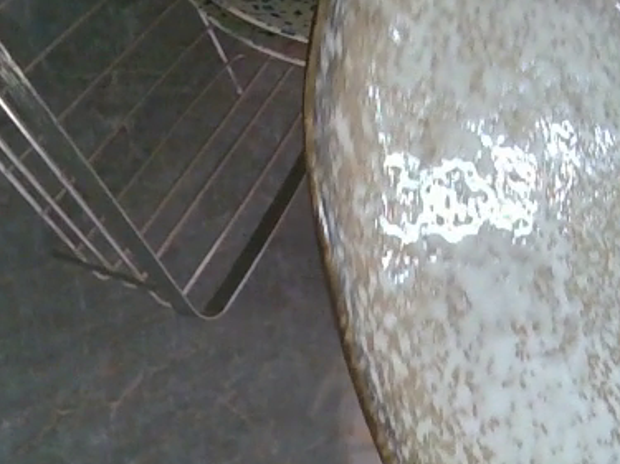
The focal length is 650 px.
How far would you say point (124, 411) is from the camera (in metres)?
0.446

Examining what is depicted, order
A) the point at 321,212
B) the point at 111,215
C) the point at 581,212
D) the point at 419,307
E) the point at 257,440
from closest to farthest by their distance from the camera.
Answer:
the point at 321,212
the point at 419,307
the point at 581,212
the point at 111,215
the point at 257,440

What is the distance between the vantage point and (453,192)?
171 millimetres

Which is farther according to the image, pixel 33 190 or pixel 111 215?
pixel 33 190

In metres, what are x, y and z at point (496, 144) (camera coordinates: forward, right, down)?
(0.189, 0.054, -0.025)

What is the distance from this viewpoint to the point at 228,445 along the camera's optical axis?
1.800 ft

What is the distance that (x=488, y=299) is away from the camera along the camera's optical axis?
6.62 inches

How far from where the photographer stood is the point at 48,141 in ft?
0.915

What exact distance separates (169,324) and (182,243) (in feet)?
0.203

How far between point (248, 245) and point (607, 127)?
0.221 metres

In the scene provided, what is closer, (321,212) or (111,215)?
(321,212)

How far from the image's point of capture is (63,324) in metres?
0.401

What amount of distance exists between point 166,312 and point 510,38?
0.344 meters

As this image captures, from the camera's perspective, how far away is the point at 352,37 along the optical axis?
0.505 ft

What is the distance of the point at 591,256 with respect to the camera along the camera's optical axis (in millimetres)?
206

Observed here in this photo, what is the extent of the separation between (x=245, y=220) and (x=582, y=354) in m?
0.400

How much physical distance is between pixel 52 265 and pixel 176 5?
0.697 ft

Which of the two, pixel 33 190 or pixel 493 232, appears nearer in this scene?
pixel 493 232

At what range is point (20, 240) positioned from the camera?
37.5 centimetres

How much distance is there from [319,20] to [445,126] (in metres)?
0.051

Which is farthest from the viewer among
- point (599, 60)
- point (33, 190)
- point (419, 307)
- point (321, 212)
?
point (33, 190)

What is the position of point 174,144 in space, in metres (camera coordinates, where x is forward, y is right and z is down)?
(0.484, -0.099, -0.063)

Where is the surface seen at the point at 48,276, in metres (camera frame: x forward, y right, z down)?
(0.392, -0.158, 0.027)
